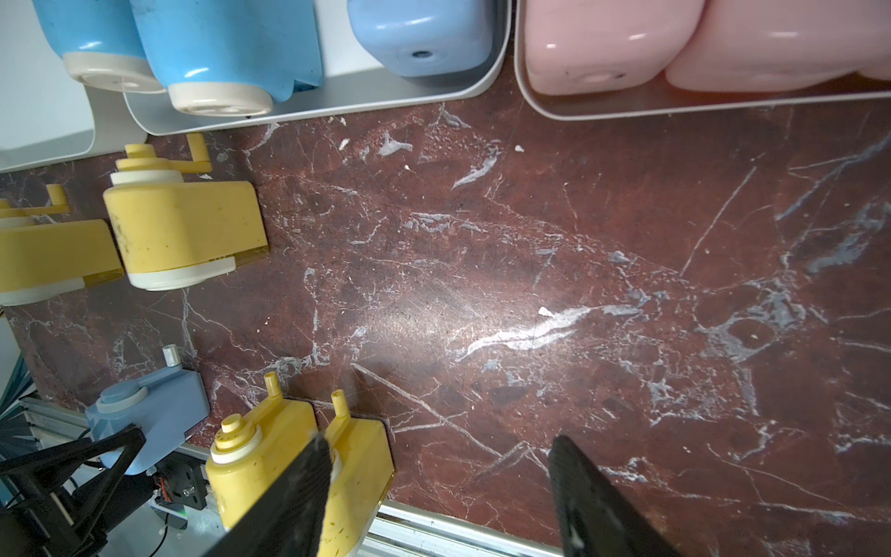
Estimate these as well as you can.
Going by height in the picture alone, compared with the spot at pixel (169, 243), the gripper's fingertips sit lower.
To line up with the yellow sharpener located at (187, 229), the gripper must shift left.
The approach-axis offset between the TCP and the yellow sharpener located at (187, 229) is 0.135 m.
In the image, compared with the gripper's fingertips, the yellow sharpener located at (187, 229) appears higher.
